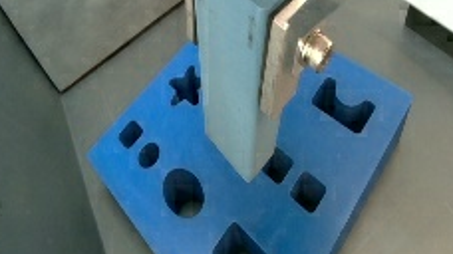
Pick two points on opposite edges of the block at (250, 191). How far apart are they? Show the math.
Actual size: about 23.4 cm
Opposite edges: (120, 119), (341, 241)
Apparent size = sqrt((341 - 120)^2 + (241 - 119)^2) = 252 px
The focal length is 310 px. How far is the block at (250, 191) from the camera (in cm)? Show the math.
Depth = focal length * actual size / apparent size = 310 * 23.4 / 252 = 28.8 cm
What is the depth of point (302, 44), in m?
0.12
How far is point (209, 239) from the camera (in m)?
0.26
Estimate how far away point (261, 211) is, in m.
0.26
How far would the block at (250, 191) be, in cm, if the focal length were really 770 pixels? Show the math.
Depth = focal length * actual size / apparent size = 770 * 23.4 / 252 = 71.5 cm
